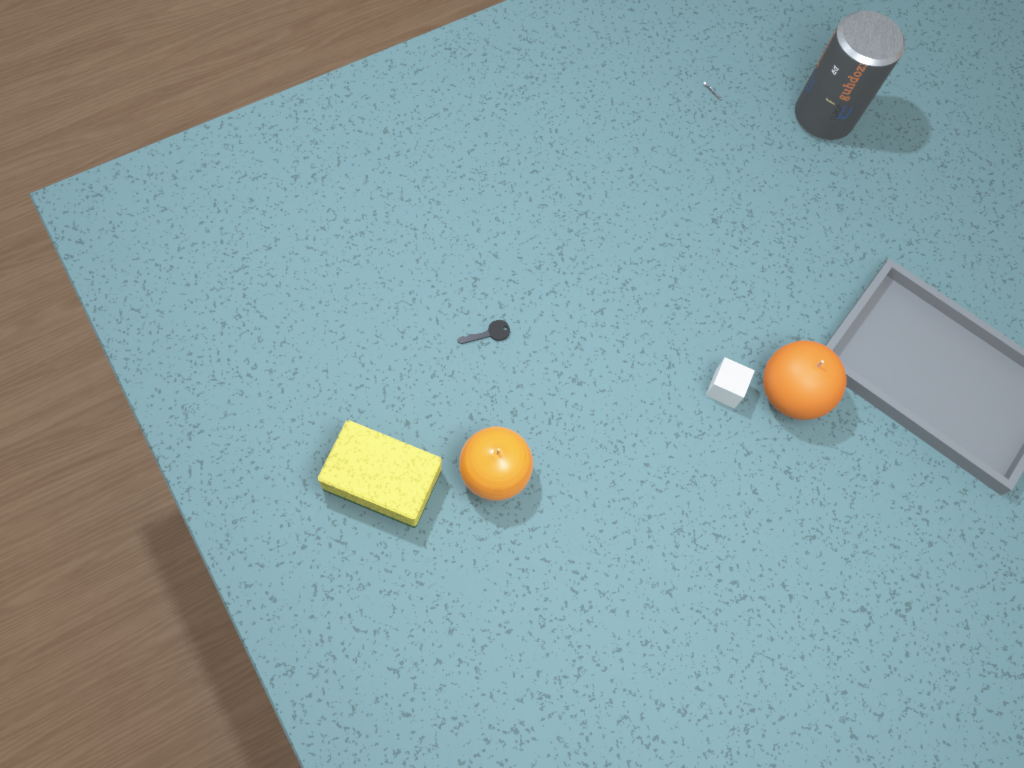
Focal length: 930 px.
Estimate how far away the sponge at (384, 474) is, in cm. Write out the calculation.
Physical span ≈ 9.1 cm
Opposite edges: (330, 452), (430, 494)
Span in pixels = √((430 − 330)² + (494 − 452)²) = 108 px
Distance from the camera = focal length × physical span / span in pixels = 930 × 9.1 / 108 = 78.4 cm
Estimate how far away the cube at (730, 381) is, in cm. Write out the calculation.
Physical span ≈ 3.9 cm
Opposite edges: (721, 402), (738, 363)
Span in pixels = √((738 − 721)² + (402 − 363)²) = 43 px
Distance from the camera = focal length × physical span / span in pixels = 930 × 3.9 / 43 = 84.3 cm
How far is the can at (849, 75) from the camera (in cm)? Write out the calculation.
Physical span ≈ 6.5 cm
Opposite edges: (820, 57), (876, 93)
Span in pixels = √((876 − 820)² + (93 − 57)²) = 67 px
Distance from the camera = focal length × physical span / span in pixels = 930 × 6.5 / 67 = 90.2 cm
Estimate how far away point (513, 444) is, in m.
0.774
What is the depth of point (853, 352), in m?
0.887
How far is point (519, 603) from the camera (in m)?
0.781
